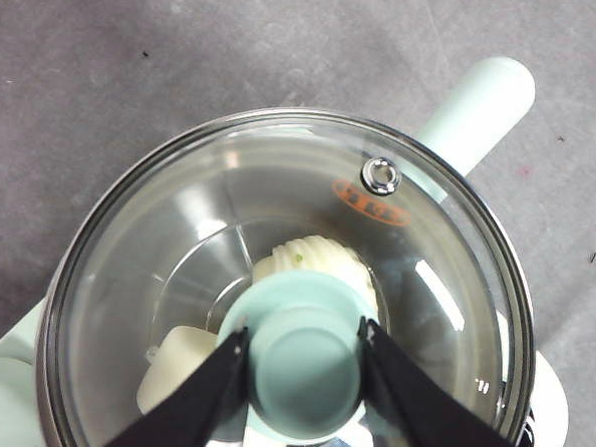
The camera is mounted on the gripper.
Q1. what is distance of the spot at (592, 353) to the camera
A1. approx. 31.4 centimeters

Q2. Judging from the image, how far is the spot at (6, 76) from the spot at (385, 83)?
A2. approx. 25.0 centimeters

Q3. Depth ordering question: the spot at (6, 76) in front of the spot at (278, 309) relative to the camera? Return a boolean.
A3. false

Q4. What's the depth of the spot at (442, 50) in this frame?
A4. approx. 32.8 centimeters

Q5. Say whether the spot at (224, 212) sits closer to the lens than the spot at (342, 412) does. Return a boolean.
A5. false

